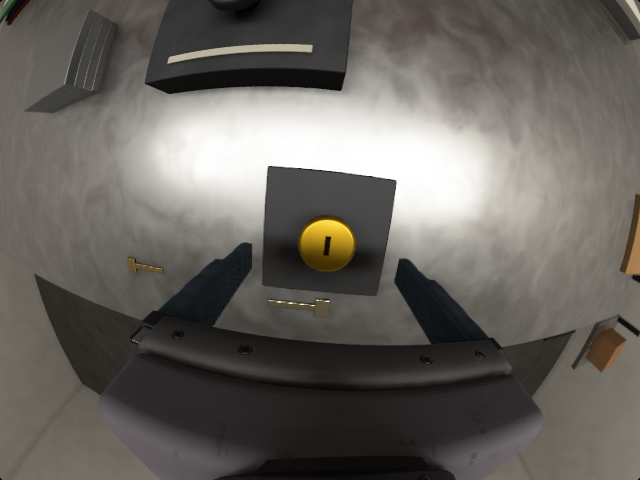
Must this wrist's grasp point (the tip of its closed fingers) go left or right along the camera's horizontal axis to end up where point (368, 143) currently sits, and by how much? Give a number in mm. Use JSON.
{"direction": "right", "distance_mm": 44}

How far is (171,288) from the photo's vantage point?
0.899 feet

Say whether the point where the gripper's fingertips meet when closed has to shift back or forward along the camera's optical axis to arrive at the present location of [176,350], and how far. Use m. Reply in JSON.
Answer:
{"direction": "back", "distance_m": 0.149}

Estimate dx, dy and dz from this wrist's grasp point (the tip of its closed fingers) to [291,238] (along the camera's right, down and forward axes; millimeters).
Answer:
(-34, -22, 36)

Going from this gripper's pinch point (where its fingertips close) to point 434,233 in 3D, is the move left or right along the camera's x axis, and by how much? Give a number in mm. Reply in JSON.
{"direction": "right", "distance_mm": 125}

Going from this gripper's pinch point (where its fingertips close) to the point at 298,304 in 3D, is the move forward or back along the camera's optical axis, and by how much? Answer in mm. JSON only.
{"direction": "forward", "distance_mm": 65}

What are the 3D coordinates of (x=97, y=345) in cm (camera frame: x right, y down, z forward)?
(-214.8, 101.8, 144.3)

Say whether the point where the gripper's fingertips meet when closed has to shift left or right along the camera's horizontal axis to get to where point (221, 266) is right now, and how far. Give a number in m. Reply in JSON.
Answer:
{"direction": "left", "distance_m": 0.068}

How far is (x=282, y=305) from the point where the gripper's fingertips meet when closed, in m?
0.099

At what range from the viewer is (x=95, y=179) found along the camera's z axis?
23.1 cm

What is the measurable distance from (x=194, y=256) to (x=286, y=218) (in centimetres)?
12.6

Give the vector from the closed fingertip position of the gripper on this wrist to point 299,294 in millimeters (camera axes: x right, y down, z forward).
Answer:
(-28, 42, 65)

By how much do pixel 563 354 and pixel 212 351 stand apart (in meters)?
3.321

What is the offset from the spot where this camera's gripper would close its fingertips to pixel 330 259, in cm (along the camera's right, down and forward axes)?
(0.5, -0.3, 0.6)

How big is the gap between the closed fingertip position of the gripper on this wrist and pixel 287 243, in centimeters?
5.6

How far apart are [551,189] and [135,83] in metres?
0.595

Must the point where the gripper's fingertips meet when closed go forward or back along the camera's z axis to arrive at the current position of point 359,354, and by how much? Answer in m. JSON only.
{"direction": "back", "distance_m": 0.137}

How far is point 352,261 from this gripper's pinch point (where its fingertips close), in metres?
0.052

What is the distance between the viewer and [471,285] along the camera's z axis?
0.270 meters

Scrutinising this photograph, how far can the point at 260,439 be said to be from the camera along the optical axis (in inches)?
1.47
